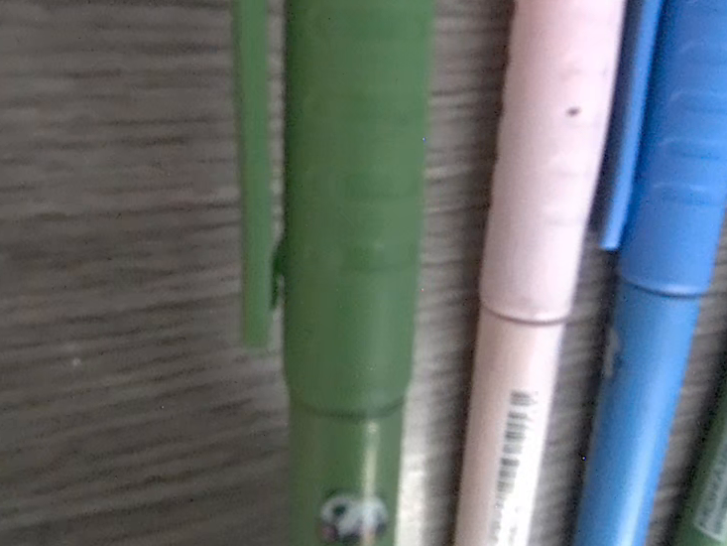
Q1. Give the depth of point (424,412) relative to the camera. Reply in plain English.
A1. The range from the camera to point (424,412) is 10.5 centimeters.

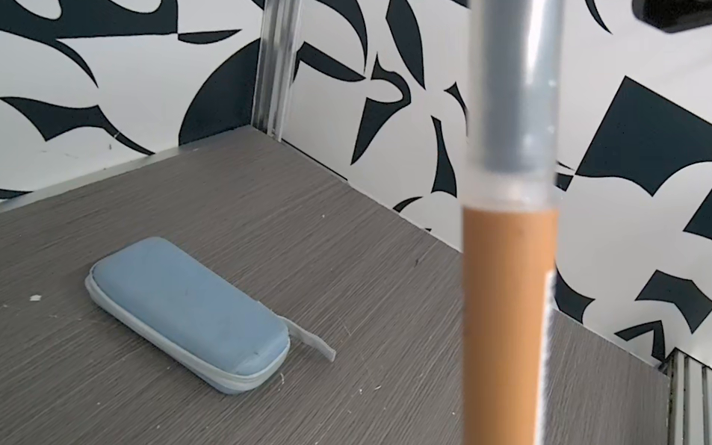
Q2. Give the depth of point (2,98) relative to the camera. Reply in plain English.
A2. The range from the camera to point (2,98) is 59.2 centimeters.

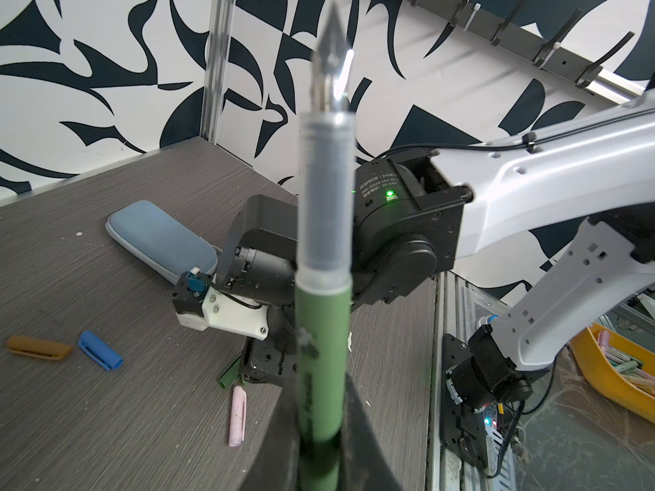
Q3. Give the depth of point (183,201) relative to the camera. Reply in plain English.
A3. The range from the camera to point (183,201) is 53.7 centimeters.

